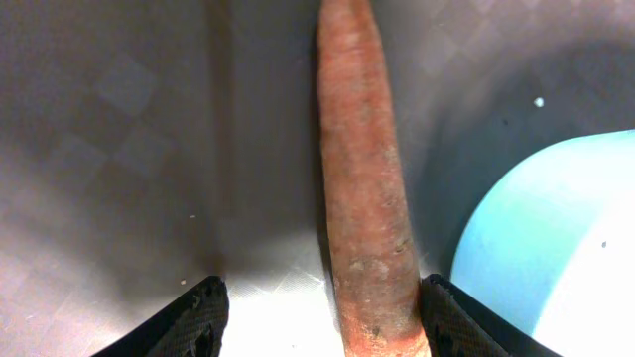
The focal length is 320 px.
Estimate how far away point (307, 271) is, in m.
0.11
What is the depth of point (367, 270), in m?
0.09
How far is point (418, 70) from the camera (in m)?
0.10
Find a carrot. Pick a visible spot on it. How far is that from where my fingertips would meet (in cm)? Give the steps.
Where the fingertips would meet: at (317, 293), depth ≈ 9.5 cm
Carrot: at (373, 254), depth ≈ 9.0 cm
Forward = object depth − fingertip depth = 9.0 − 9.5 = -0.5 cm
Right of the fingertips ≈ 1.6 cm
Down from the fingertips ≈ -1.3 cm
Straight-line distance = √(forward² + right² + down²) = √((-0.5)² + 1.6² + (-1.3)²) = 2.1 cm
